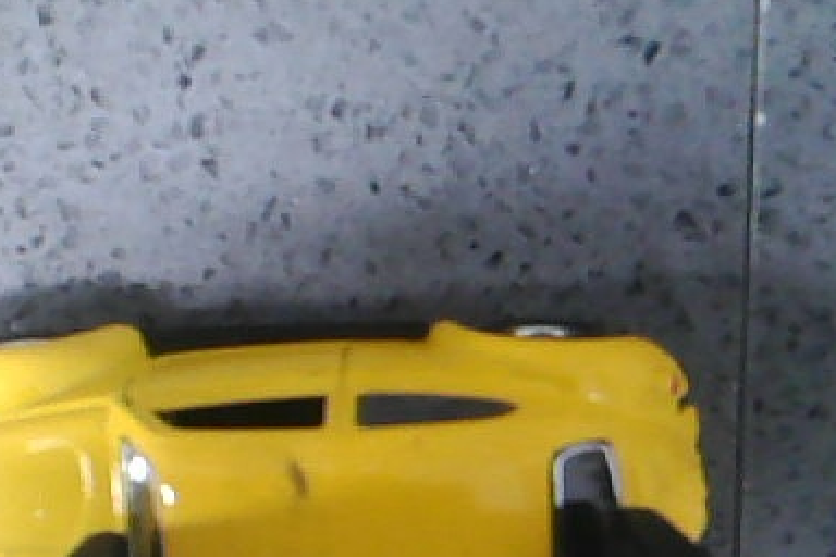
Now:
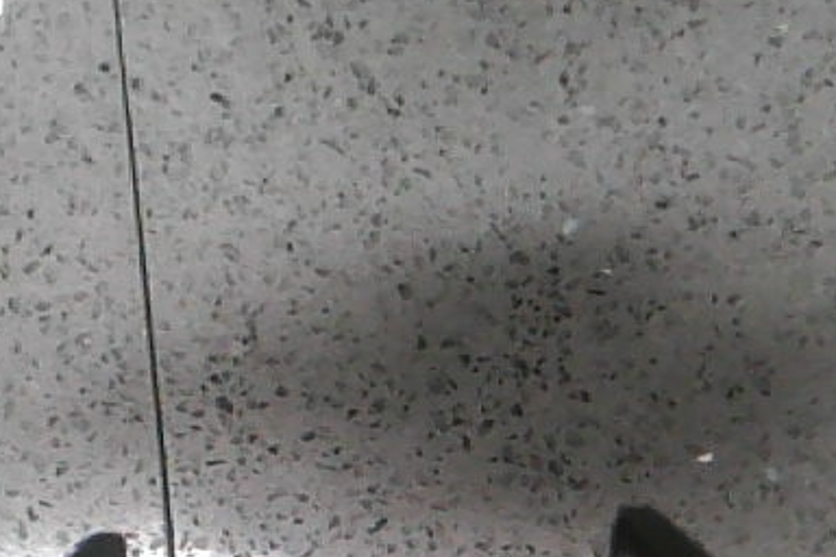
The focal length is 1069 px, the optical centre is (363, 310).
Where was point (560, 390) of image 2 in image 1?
out of view
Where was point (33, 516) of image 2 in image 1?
out of view
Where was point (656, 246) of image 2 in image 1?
out of view
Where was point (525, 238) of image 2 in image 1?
out of view
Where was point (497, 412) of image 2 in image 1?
out of view
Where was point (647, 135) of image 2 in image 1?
out of view
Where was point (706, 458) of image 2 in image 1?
out of view
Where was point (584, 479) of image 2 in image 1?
out of view
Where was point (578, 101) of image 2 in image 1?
out of view
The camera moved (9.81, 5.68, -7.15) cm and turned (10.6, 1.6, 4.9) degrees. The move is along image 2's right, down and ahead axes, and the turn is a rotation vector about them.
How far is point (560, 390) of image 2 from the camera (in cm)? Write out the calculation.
Same point in image 1: out of view, so can't triangulate
Depth by eye ≈ 22.1 cm
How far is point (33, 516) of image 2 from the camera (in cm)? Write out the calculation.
Same point in image 1: out of view, so can't triangulate
Depth by eye ≈ 21.8 cm
